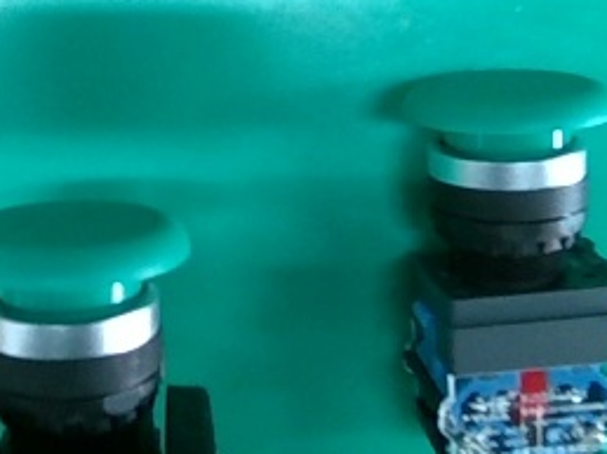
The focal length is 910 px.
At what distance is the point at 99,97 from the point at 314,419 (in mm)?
87

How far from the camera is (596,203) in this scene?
213 mm

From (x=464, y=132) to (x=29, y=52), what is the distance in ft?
0.294

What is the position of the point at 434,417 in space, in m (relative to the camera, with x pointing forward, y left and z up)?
(0.201, -0.026, -0.039)

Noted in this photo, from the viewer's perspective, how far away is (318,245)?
20.5 cm

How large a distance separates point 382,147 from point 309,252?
28mm

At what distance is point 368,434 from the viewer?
0.716ft

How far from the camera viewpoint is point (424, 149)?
0.666 feet

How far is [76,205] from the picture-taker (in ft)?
0.517

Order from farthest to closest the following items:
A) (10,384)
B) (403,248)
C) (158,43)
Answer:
(403,248) → (158,43) → (10,384)

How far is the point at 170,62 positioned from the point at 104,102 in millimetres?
16

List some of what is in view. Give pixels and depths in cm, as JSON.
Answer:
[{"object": "green button", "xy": [71, 323], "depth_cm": 13.4}]

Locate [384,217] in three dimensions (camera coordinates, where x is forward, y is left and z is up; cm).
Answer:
(20.6, -1.7, 0.3)

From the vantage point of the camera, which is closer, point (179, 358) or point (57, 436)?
point (57, 436)

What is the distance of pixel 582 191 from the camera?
186 mm

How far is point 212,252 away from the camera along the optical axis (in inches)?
7.93

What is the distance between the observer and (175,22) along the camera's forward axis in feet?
0.614
